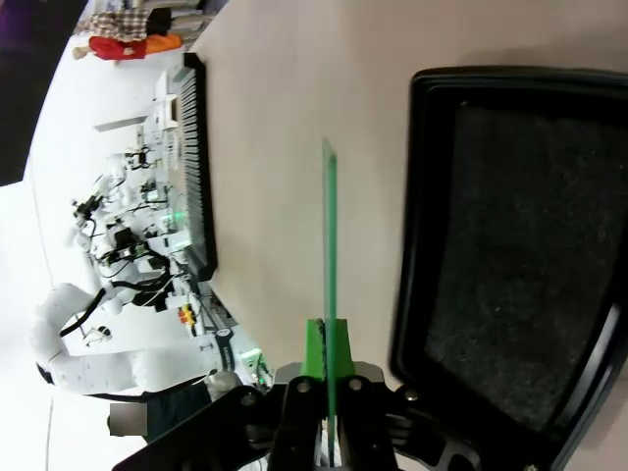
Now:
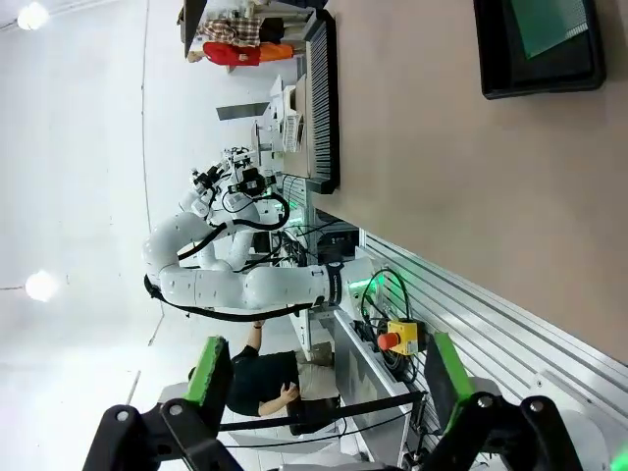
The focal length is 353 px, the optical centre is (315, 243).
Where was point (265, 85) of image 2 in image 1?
[151, 76]
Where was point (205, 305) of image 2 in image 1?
[98, 392]
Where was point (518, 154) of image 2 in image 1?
hidden
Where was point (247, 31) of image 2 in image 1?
[133, 25]
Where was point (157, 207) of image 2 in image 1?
[47, 216]
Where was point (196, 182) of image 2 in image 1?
[76, 214]
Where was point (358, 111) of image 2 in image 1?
[231, 205]
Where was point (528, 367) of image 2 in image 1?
out of view
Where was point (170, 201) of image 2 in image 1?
[59, 208]
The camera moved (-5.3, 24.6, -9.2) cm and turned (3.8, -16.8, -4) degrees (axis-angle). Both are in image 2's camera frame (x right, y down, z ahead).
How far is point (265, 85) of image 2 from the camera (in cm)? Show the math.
Same point in image 1: (151, 76)
Lens distortion: too large to triangulate
Depth by eye ≈ 505.4 cm
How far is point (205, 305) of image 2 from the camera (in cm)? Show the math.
Same point in image 1: (98, 392)
Lens distortion: too large to triangulate
Depth by eye ≈ 97.5 cm
